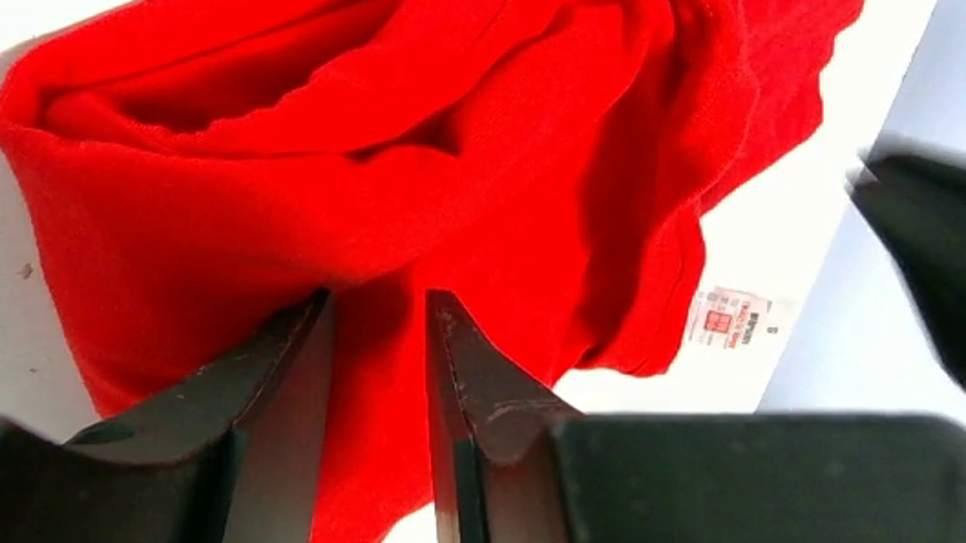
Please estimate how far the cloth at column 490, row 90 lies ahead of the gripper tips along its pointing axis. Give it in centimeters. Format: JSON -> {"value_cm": 3.5}
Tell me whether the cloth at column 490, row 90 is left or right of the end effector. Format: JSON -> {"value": "right"}
